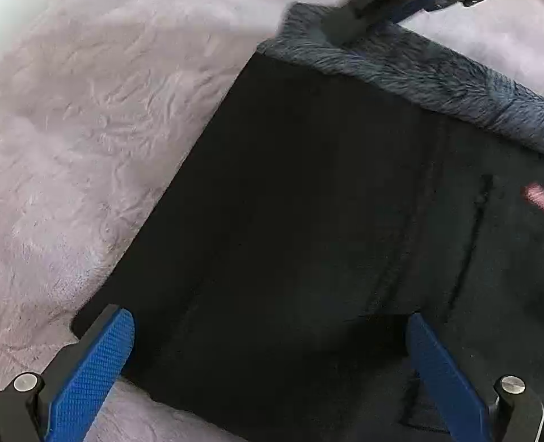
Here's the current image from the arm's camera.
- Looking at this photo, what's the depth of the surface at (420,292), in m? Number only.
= 0.119
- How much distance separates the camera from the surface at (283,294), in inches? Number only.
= 4.8
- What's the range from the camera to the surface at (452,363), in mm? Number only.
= 80
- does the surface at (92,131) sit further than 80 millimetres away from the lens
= yep
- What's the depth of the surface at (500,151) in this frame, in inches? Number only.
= 5.5
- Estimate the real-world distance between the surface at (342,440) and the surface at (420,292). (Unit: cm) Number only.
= 6.0
